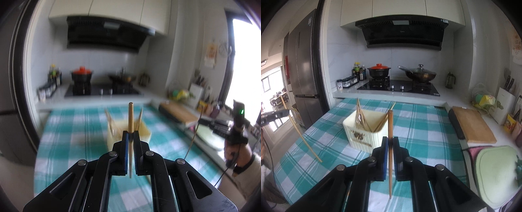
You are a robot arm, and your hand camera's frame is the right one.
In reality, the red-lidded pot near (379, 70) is 0.204m wide.
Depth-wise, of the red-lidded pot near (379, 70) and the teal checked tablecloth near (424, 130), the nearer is the teal checked tablecloth.
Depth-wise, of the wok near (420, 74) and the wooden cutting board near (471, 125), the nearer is the wooden cutting board.
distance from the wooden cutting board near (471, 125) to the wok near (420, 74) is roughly 0.592m
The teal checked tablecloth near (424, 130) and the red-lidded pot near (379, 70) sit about 0.720m from each other.
